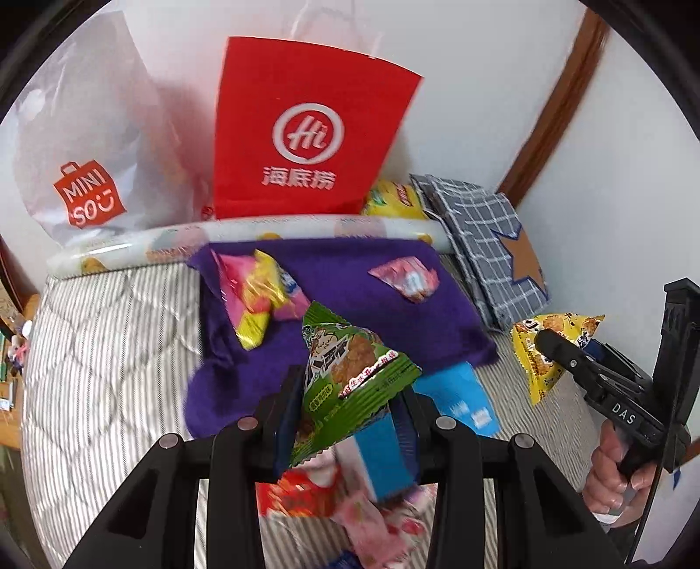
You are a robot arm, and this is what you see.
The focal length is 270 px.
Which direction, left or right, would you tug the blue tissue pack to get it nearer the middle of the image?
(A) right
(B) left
(B) left
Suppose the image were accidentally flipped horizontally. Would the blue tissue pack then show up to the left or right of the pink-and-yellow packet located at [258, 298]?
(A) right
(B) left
(B) left
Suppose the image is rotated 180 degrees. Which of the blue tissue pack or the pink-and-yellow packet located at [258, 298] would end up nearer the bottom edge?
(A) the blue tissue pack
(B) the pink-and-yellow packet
(B) the pink-and-yellow packet
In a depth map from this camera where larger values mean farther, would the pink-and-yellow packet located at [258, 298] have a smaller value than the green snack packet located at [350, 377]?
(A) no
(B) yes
(A) no
